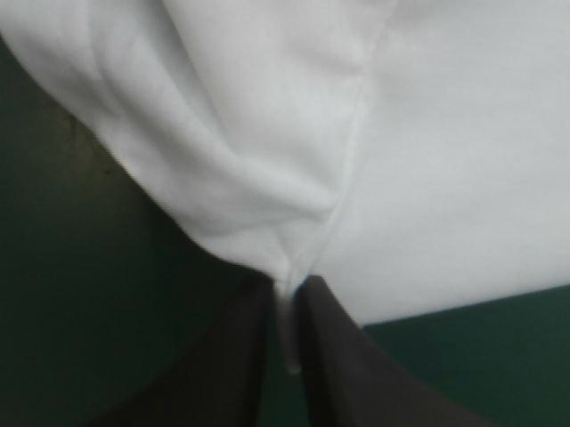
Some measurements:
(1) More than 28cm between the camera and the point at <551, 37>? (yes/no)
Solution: No
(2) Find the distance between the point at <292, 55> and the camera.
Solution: Somewhere near 11.4cm.
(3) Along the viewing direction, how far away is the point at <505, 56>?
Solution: The depth is 12.2cm.
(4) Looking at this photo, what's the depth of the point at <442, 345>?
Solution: It's 14.9cm away.
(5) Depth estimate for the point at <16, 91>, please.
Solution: Roughly 12.0cm from the viewpoint.
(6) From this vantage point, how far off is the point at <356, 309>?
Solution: 13.1cm, roughly.
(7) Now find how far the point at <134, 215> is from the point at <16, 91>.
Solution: I'd say 4.6cm.
